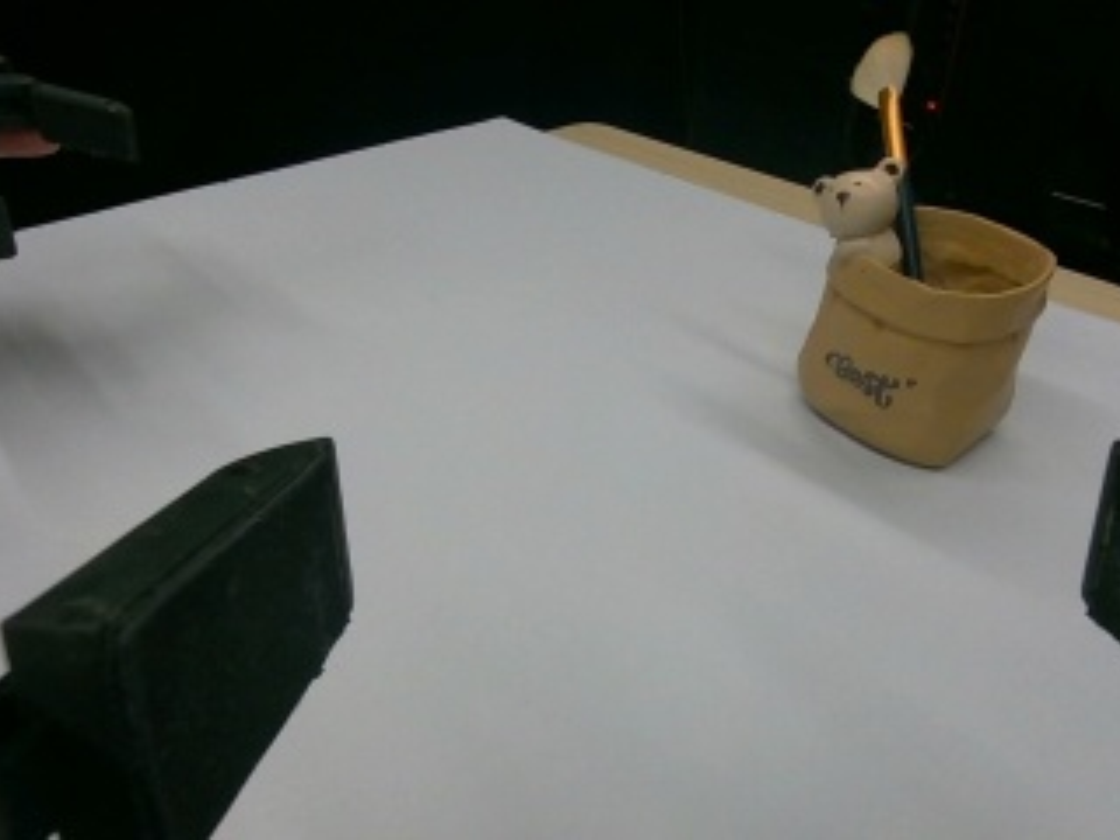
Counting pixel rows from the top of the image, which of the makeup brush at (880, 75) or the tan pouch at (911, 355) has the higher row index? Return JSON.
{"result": "the tan pouch"}

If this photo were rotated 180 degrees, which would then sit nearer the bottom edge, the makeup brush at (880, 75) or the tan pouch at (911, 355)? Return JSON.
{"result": "the makeup brush"}

